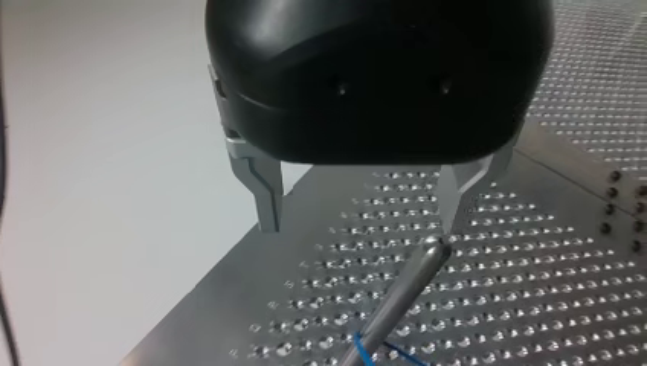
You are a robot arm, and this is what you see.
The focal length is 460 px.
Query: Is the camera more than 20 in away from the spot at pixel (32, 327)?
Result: no
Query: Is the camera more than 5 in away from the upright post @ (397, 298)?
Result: yes
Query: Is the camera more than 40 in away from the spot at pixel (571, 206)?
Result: no
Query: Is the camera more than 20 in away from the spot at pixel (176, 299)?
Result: no
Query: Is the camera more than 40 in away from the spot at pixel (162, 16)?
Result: no
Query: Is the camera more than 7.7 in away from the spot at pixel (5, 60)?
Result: yes
